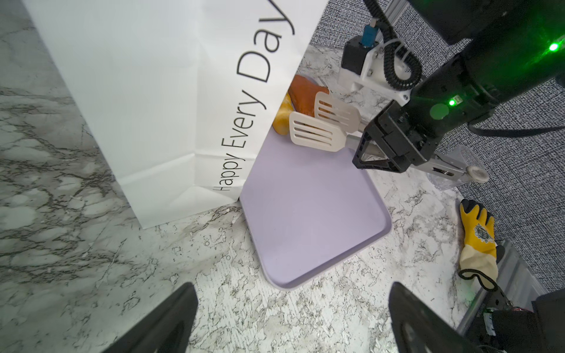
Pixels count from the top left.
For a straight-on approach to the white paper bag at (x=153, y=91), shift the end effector 3 inches left and 3 inches up.
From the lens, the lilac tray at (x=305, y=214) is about 12 inches away.
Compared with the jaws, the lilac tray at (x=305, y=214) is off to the right.
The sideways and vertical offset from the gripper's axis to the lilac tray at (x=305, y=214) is 1 inch right and 4 inches down.
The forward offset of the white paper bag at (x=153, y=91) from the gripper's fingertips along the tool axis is 2 inches.
